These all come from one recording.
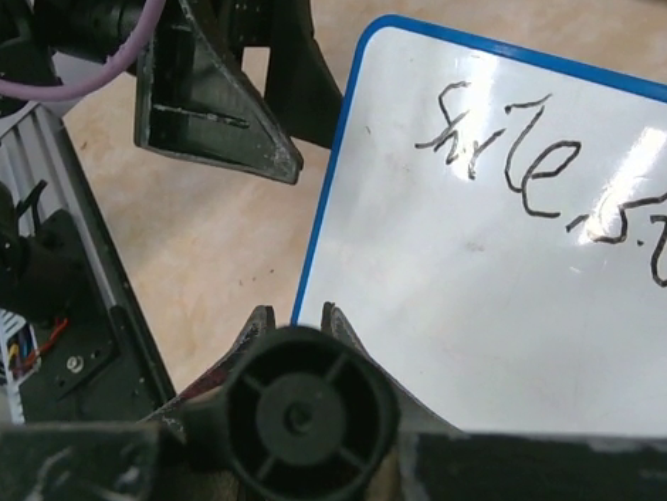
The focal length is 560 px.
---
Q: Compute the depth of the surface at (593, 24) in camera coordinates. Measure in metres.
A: roughly 0.397 metres
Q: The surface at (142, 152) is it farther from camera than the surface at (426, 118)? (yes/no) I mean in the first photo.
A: yes
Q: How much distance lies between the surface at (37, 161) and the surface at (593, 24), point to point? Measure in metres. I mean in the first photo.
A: roughly 0.578 metres
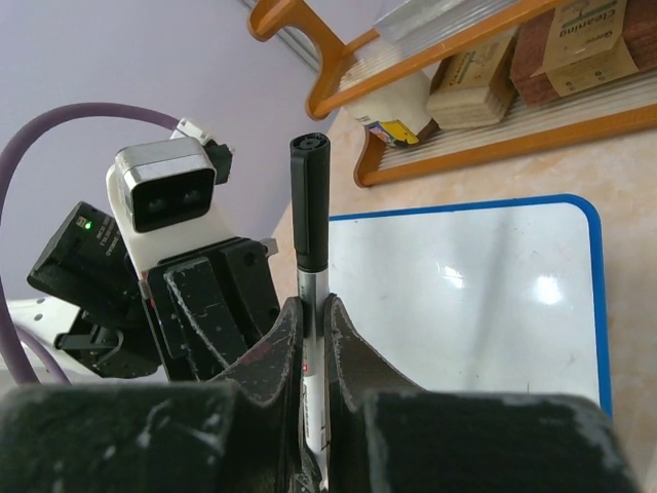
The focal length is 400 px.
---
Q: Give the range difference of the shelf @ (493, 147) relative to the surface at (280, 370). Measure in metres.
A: roughly 0.420 metres
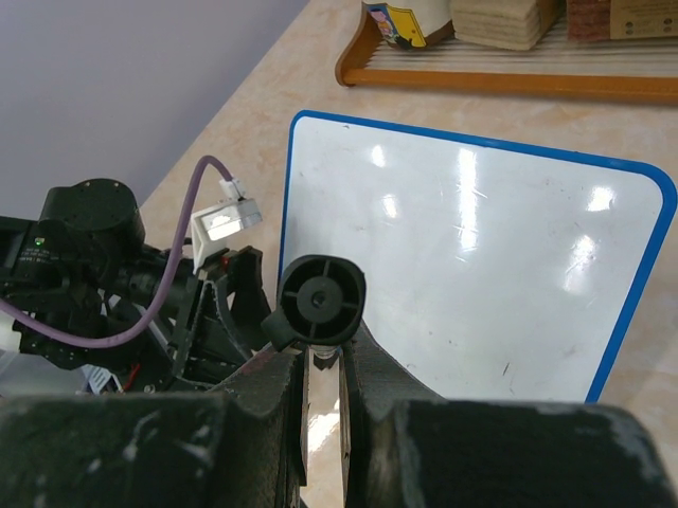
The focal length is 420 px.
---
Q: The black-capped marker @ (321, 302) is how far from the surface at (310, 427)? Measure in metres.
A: roughly 0.348 metres
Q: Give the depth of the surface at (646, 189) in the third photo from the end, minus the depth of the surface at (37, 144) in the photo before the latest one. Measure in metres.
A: -0.488 metres
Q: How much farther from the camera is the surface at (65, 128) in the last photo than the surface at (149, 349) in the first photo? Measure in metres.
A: 0.217 metres
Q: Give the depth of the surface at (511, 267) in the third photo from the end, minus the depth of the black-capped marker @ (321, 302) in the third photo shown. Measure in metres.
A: 0.156 metres
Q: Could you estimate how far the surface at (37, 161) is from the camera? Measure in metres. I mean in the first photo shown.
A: roughly 0.627 metres
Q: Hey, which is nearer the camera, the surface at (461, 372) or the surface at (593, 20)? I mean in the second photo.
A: the surface at (461, 372)
